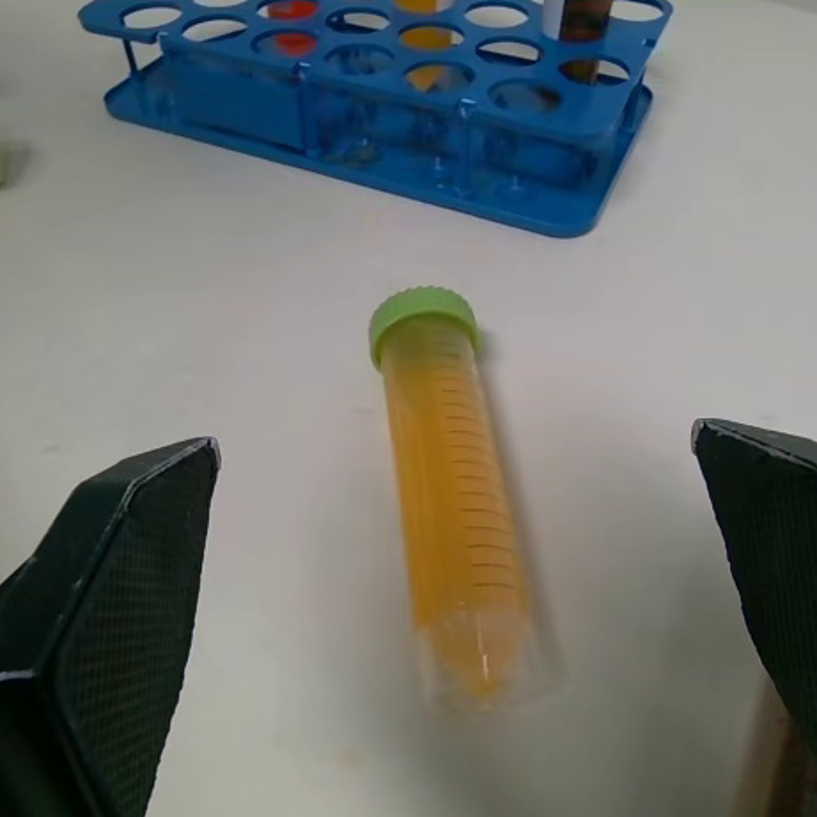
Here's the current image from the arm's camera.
the yellow tube len ... 115 mm.
lens-to-yellow tube distance ... 175 mm.
breadth of the yellow tube ... 28 mm.
